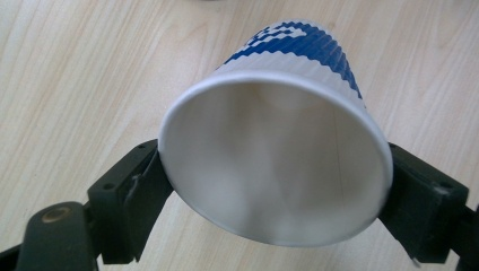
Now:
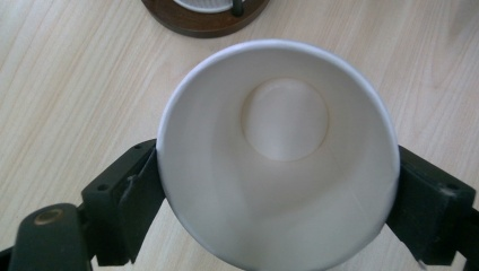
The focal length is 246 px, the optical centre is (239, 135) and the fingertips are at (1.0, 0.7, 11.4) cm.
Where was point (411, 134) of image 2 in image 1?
[415, 94]
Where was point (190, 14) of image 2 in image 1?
out of view
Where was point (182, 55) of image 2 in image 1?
[188, 17]
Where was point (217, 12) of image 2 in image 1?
out of view
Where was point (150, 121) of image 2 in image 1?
[159, 83]
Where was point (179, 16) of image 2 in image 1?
out of view
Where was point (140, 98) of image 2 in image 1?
[148, 60]
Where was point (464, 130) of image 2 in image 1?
[468, 89]
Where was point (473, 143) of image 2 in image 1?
[476, 103]
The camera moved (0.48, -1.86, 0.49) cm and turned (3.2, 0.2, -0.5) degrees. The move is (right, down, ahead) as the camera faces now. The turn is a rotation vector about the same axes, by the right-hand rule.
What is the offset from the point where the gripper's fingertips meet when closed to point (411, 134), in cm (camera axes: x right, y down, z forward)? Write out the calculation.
Same point in image 1: (415, 94)
Lens distortion: small
Corrected for the turn = (415, 94) rotated by (-3.2, -0.2, 0.5) degrees = (413, 110)
Disparity in y = 110 - 134 = -24 px
Pixels from centre = 110 - 135 = -25 px
Depth = (focal length × move down - pixels from centre × move ahead) / disparity = (246 × (-1.86) - (-25) × 0.49) / (-24) = (-457.56 - (-12.25)) / (-24) = -445.31 / (-24) = 18.6 cm
Right of the camera = (x - centre x) × depth / focal length = (411 - 239) × 18.6 / 246 = 13.0 cm
Down from the camera = (y - centre y) × depth / focal length = (134 - 135) × 18.6 / 246 = -0.1 cm
Offset = (right, down, depth) - fingertips = (13.0, -0.1, 18.6) - (1.0, 0.7, 11.4) = (12.0, -0.8, 7.2) cm
Is that point where the fingertips would close? no
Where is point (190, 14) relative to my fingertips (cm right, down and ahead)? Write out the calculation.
Same point in image 1: out of view, so can't triangulate
Depth by eye ≈ 17.4 cm
Right of the camera = (x - centre x) × depth / focal length = (190 - 239) × 17.4 / 246 = -3.5 cm
Down from the camera = (y - centre y) × depth / focal length = (14 - 135) × 17.4 / 246 = -8.6 cm
Offset = (right, down, depth) - fingertips = (-3.5, -8.6, 17.4) - (1.0, 0.7, 11.4) = (-4.5, -9.3, 6.0) cm
Is that point where the fingertips would close? no
